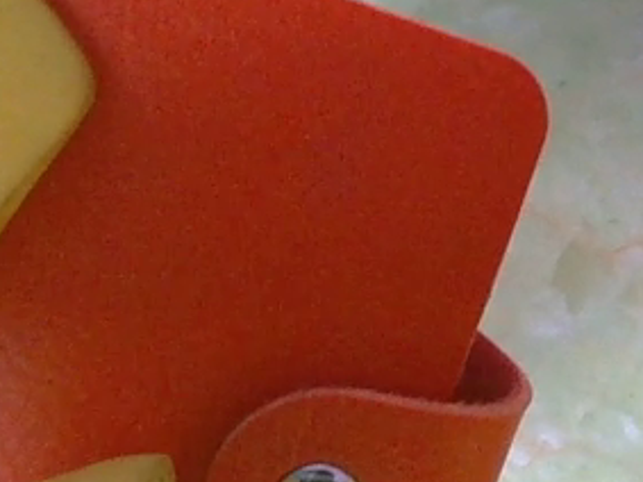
pixel [391, 237] observed depth: 3.6 inches
the card holder at [207, 212] observed depth: 3.6 inches
pixel [169, 346] observed depth: 3.7 inches
